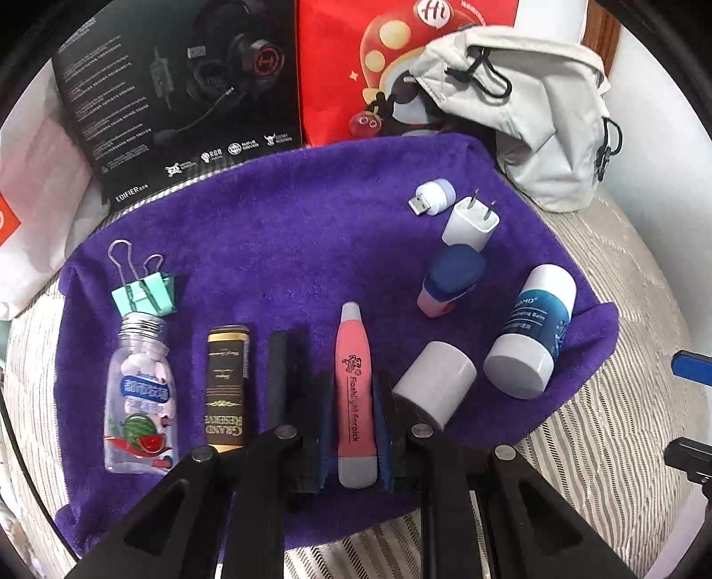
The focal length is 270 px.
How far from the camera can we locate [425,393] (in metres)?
0.101

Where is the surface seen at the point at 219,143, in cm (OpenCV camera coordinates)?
(-12.0, -15.0, 19.4)

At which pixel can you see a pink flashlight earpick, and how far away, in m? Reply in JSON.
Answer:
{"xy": [354, 379], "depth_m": 0.117}

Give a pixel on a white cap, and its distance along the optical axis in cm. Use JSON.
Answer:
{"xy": [434, 383], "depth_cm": 10.3}

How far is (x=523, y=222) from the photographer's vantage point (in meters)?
0.161

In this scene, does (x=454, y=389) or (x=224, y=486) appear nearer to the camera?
(x=224, y=486)

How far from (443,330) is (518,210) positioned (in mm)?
110

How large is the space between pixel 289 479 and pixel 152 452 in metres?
0.077

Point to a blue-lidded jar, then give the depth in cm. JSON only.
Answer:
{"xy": [452, 281], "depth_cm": 12.0}

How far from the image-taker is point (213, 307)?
14.4 centimetres

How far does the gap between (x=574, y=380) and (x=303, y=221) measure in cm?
18.8

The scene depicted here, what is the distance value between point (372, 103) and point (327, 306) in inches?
7.46

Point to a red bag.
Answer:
(378, 67)

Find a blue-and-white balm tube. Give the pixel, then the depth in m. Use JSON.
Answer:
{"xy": [532, 334], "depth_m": 0.108}

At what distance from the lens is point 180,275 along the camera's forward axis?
0.503ft

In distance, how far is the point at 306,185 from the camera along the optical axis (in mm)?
181

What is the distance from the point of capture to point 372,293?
0.153 m

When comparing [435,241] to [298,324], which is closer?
[298,324]

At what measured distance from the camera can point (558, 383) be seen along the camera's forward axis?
0.328 ft

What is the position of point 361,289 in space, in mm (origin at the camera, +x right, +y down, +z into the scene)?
(5, -11, 154)

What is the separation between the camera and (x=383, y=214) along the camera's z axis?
0.183 meters

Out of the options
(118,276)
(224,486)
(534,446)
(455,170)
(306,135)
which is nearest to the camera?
(224,486)

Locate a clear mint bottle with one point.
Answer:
(140, 401)
